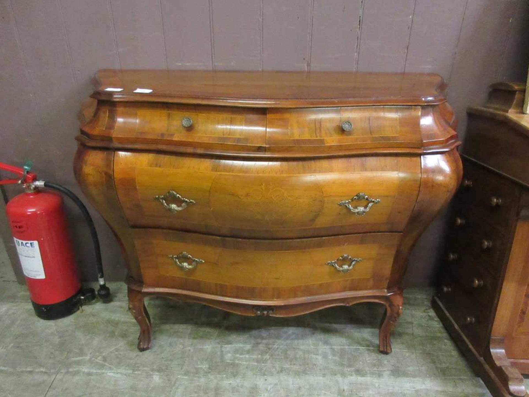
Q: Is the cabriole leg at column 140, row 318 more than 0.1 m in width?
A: No.
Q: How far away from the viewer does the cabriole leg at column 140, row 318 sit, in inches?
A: It's about 63.9 in away.
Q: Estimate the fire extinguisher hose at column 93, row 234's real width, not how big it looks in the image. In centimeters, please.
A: I'd put it at 2.4 cm.
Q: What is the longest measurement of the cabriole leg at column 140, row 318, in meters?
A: 0.215 m, roughly.
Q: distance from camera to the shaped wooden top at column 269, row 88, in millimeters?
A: Roughly 1384 mm from the viewpoint.
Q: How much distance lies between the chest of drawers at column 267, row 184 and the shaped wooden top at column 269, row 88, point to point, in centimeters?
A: roughly 30.5 cm
